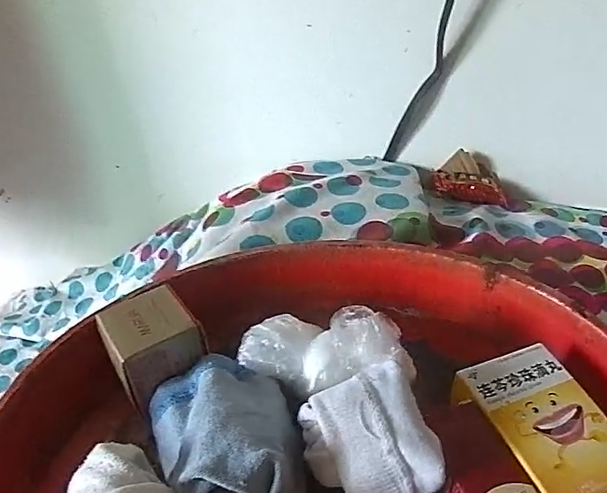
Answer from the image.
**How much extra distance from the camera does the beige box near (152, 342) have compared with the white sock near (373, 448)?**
approximately 0.056 m

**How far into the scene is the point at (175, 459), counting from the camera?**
approximately 0.208 m

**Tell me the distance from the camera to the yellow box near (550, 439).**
approximately 0.197 m

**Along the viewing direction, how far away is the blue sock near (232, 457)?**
approximately 0.179 m

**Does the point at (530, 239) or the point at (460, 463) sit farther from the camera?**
the point at (530, 239)

